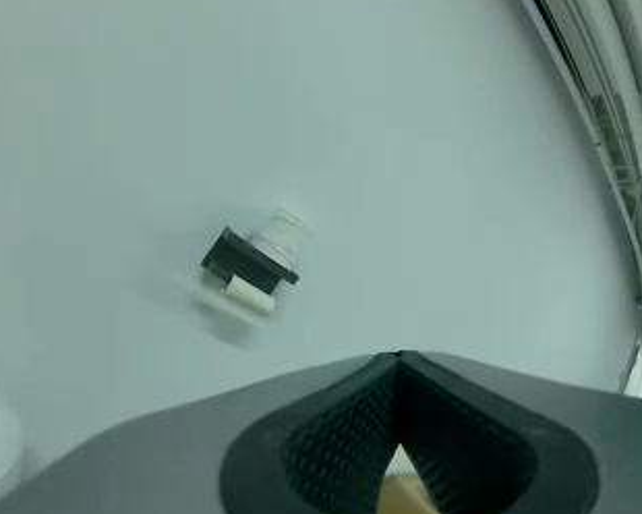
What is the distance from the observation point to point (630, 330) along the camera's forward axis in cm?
241.3

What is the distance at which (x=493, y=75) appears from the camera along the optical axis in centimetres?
90.1

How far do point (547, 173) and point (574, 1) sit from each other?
2.557 ft

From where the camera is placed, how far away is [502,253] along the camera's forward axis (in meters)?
1.069

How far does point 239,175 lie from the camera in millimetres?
657

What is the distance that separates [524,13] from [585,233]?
126.4 centimetres

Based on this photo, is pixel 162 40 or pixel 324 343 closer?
pixel 162 40

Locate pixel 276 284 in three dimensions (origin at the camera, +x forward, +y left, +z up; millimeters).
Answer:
(719, 101, -63)

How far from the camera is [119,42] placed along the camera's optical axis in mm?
495

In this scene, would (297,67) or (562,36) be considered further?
(562,36)

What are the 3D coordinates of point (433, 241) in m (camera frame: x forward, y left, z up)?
(0.913, -0.343, 0.043)

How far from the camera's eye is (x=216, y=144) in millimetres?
623

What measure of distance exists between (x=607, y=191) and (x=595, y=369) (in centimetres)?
150.9

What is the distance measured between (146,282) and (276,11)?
654mm

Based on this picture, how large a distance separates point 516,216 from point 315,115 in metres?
0.898

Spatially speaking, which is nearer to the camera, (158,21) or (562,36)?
(158,21)

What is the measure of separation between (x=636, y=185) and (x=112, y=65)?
2520 millimetres

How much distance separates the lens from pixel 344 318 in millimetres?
832

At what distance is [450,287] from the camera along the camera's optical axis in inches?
38.53

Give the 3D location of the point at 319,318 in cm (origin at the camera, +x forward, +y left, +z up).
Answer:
(80.4, 0.4, -15.5)

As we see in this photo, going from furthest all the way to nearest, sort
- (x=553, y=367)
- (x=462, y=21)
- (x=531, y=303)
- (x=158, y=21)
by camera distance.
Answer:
1. (x=553, y=367)
2. (x=531, y=303)
3. (x=462, y=21)
4. (x=158, y=21)

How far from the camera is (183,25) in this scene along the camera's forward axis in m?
0.532

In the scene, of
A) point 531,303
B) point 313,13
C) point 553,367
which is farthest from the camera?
point 553,367
